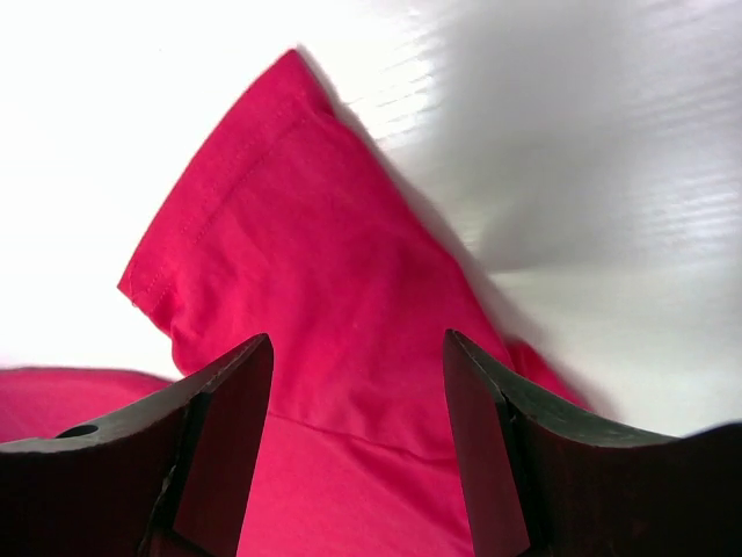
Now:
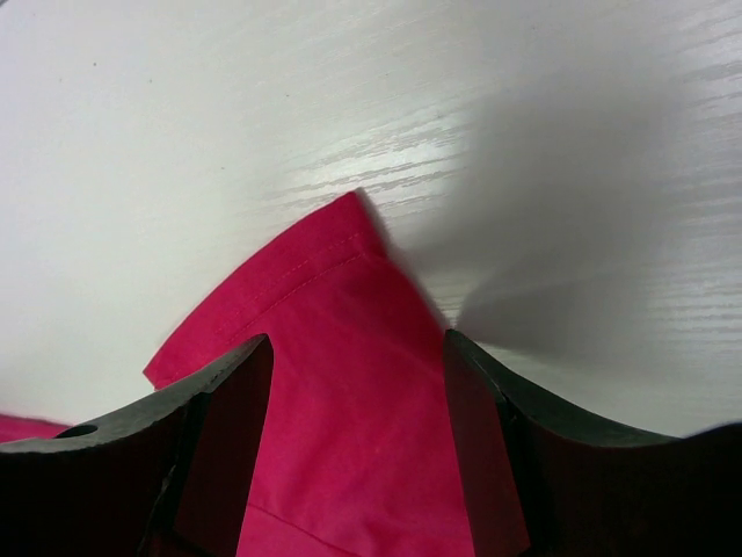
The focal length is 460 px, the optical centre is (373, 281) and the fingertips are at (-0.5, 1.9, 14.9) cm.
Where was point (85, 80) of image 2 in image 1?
out of view
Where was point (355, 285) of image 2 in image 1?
[308, 152]
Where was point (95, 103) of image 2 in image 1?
out of view
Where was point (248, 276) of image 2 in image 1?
[205, 165]
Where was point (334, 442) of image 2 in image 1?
[313, 327]
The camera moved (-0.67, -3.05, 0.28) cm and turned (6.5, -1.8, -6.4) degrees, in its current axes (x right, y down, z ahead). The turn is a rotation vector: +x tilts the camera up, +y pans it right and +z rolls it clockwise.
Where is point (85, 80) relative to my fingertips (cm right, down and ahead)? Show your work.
In image 1: out of view, so can't triangulate
Depth ≈ 19.0 cm
Right of the camera ≈ -12.1 cm
Down from the camera ≈ -8.4 cm
From the fingertips = (right, down, depth) − fingertips = (-12.1, -8.4, 19.0) − (-0.5, 1.9, 14.9) = (-11.6, -10.3, 4.1) cm
If I closed now, would that point be between the fingertips? no
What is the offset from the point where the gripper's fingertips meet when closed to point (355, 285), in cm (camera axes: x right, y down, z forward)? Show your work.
In image 1: (308, 152)
Lens distortion: small
With the camera's turn undone = (308, 152) rotated by (-6.5, 1.8, 6.4) degrees = (336, 202)
Disparity in y = 202 − 285 = -83 px
Pixels from centre = 202 − 281 = -79 px
Depth = (focal length × move down − pixels from centre × move ahead) ÷ disparity = (460 × (-3.05) − (-79) × 0.28) ÷ (-83) = (-1403 − (-22.12)) ÷ (-83) = -1380.88 ÷ (-83) = 16.6 cm
Right of the camera = (x − centre x) × depth ÷ focal length = (355 − 373) × 16.6 ÷ 460 = -0.6 cm
Down from the camera = (y − centre y) × depth ÷ focal length = (285 − 281) × 16.6 ÷ 460 = 0.1 cm
From the fingertips = (right, down, depth) − fingertips = (-0.6, 0.1, 16.6) − (-0.5, 1.9, 14.9) = (-0.1, -1.8, 1.7) cm
If I closed now, would that point be between the fingertips? no
